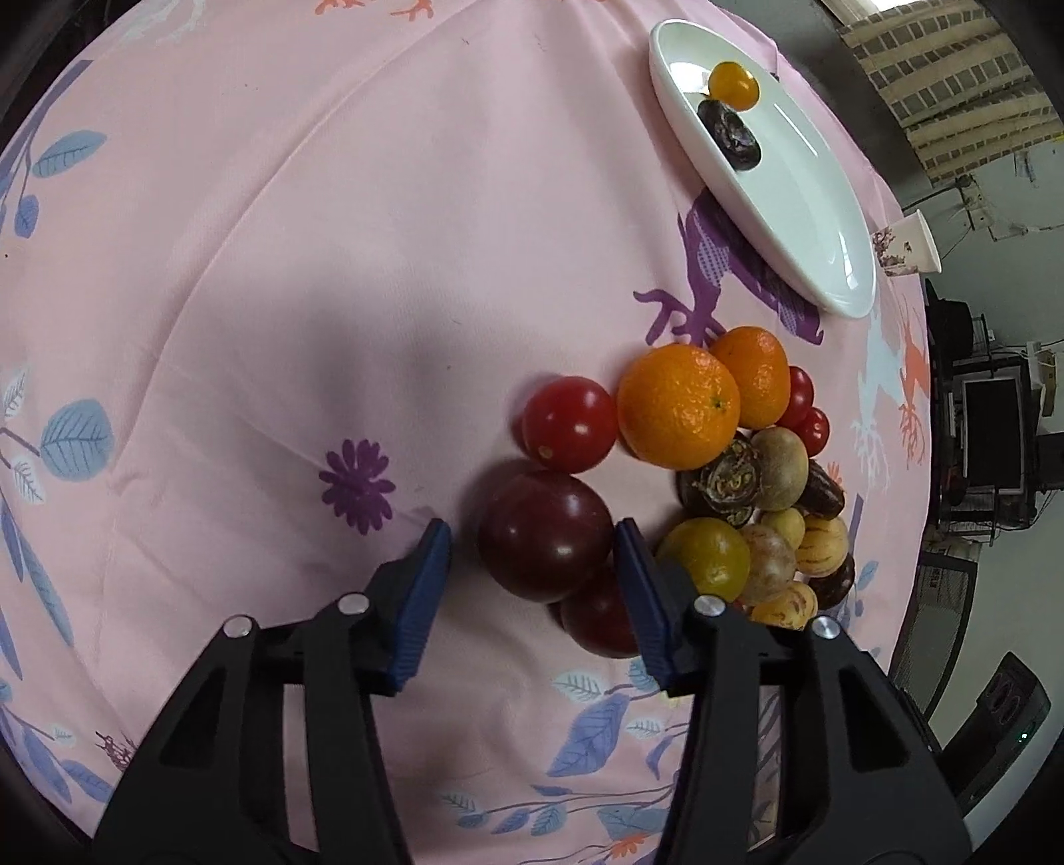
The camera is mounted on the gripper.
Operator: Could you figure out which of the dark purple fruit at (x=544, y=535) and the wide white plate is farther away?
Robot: the wide white plate
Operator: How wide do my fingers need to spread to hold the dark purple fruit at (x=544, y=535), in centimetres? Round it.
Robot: ~4 cm
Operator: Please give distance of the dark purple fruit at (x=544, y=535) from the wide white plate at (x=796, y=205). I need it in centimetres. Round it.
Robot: ~31 cm
